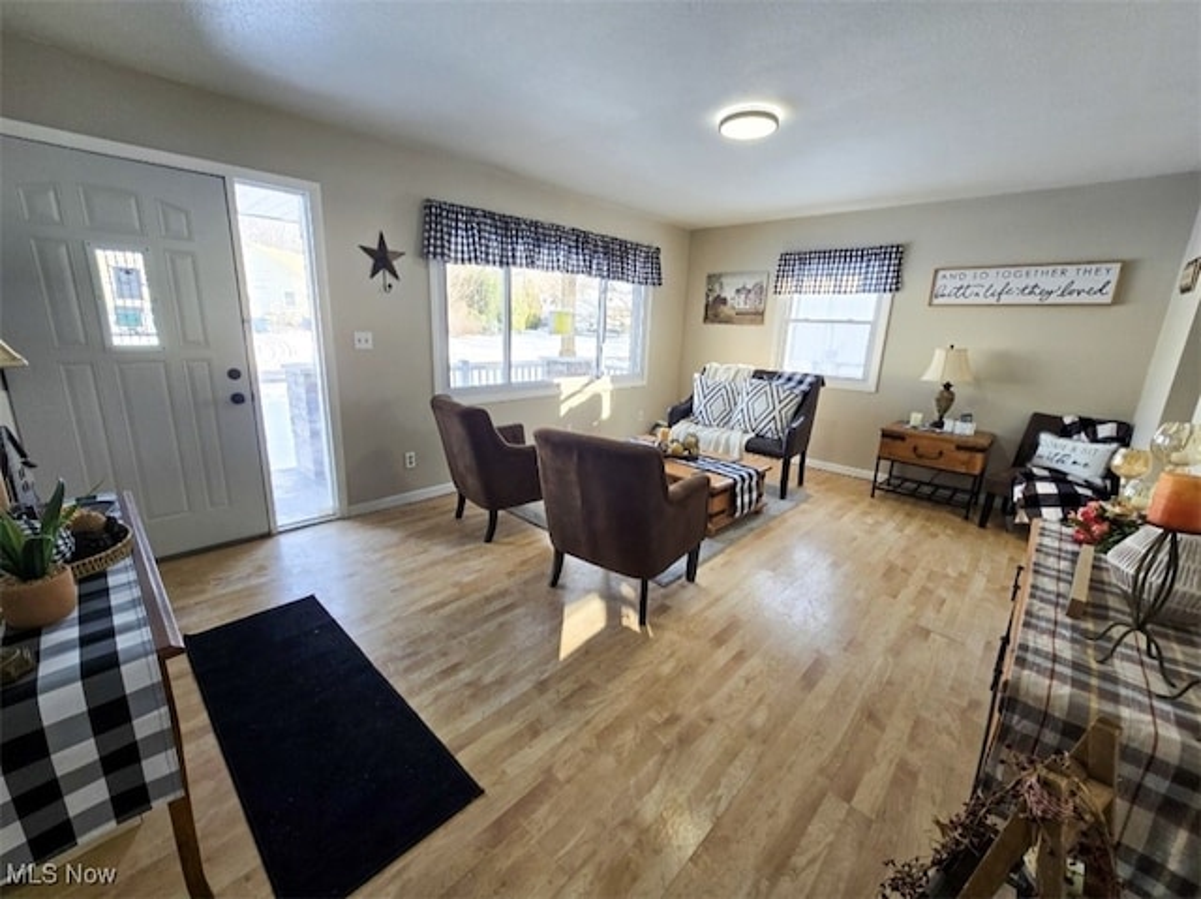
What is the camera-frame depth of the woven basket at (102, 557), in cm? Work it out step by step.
Opposite edges: (76, 578), (131, 533)
True size across the line of sight ≈ 18.3 cm
Size in pixels = sqrt((131 - 76)^2 + (578 - 533)^2) = 71 px
Focal length ≈ 490 px
Depth = focal length * true size / size in pixels = 490 * 18.3 / 71 = 126.3 cm
